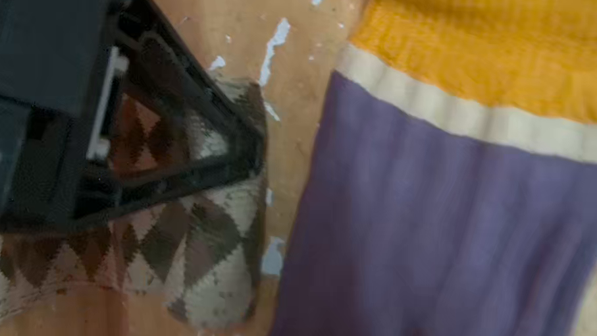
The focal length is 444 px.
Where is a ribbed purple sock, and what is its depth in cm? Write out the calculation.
Pixel: (429, 218)
Edge pixels: (306, 184), (592, 269)
Apparent size = √((592 - 306)² + (269 - 184)²) = 298 px
True size ≈ 9.0 cm
Distance = focal length · true size / apparent size = 444 · 9.0 / 298 = 13.4 cm
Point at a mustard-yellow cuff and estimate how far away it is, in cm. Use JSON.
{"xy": [497, 12], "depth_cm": 13.5}
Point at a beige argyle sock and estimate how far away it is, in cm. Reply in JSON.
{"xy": [169, 259], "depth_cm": 17.3}
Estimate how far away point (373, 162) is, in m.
0.151
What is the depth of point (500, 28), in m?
0.137
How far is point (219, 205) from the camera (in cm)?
16.2
